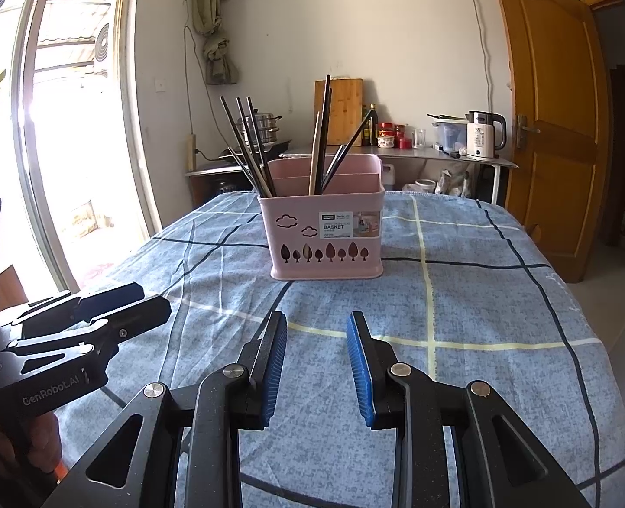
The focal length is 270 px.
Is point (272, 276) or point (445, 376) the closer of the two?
point (445, 376)

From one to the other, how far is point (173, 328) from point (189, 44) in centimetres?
179.9

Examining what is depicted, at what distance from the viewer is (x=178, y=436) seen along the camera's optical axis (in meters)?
0.061

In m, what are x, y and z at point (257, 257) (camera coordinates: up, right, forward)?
(-0.006, -0.082, 0.395)

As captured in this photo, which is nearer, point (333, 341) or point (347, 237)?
point (333, 341)

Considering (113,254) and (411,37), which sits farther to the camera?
(113,254)

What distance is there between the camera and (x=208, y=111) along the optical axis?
151.8 centimetres

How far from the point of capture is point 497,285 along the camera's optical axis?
0.276 meters

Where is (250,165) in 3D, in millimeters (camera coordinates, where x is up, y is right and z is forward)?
(104, -73, 295)

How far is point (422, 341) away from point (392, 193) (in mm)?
461

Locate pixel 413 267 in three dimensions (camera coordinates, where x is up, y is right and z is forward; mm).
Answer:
(-18, 134, 336)

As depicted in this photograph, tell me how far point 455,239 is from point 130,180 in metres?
1.546

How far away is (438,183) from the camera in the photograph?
4.555 ft

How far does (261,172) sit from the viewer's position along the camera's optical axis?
308mm

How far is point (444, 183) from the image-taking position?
1376 mm

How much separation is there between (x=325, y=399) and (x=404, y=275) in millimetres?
194

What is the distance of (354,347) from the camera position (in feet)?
0.327

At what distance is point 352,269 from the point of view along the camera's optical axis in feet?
1.092

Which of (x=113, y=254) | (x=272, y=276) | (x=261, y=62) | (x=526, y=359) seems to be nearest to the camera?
(x=526, y=359)

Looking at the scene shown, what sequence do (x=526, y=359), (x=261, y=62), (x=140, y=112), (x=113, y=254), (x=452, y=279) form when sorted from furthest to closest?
(x=113, y=254) → (x=261, y=62) → (x=140, y=112) → (x=452, y=279) → (x=526, y=359)

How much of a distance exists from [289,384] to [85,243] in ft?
12.422

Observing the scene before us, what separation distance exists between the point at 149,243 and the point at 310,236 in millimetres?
383

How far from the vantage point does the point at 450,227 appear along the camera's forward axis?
1.443 feet
